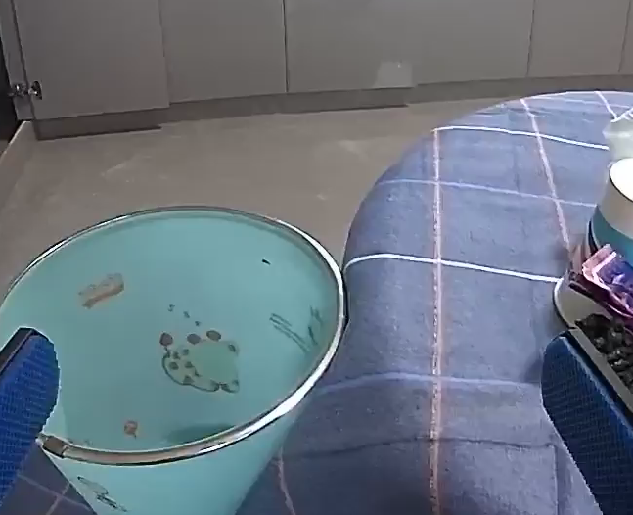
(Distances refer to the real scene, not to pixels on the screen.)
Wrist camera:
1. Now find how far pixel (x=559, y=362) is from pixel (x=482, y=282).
237 millimetres
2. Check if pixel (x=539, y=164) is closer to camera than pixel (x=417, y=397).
no
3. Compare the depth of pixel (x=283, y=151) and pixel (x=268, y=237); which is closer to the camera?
pixel (x=268, y=237)
